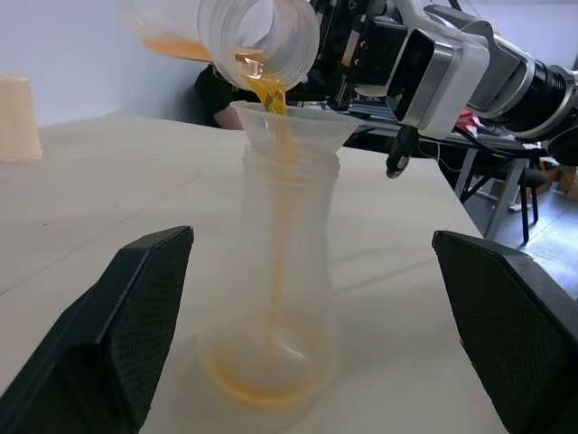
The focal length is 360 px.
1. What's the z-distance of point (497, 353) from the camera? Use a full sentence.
In this image, the depth of point (497, 353) is roughly 7.1 cm.
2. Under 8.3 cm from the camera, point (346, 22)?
nope
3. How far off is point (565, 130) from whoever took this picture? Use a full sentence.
The depth of point (565, 130) is 29.6 cm.
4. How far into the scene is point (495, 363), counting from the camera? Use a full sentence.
Point (495, 363) sits 7.2 cm from the camera.
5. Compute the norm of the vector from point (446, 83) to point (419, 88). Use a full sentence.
Going straight from point (446, 83) to point (419, 88) covers 1.3 cm.
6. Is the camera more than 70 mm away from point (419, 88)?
yep
